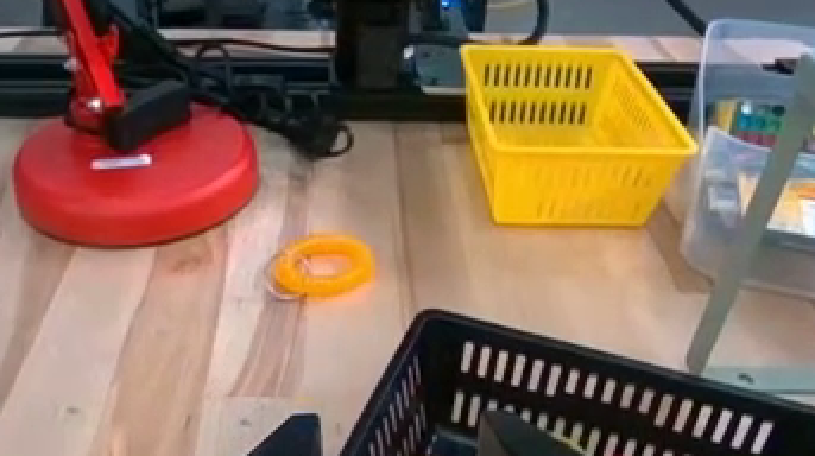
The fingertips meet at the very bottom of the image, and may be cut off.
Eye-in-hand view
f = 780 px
**Question:** Distance the end effector must still advance to draw level with the black basket at pixel (735, 450)? [millimetres] Roughly is fine.
**Answer:** Approx. 149 millimetres.

**Question:** Is the black basket at pixel (735, 450) right of the gripper or left of it?
**Answer:** Hmm, right.

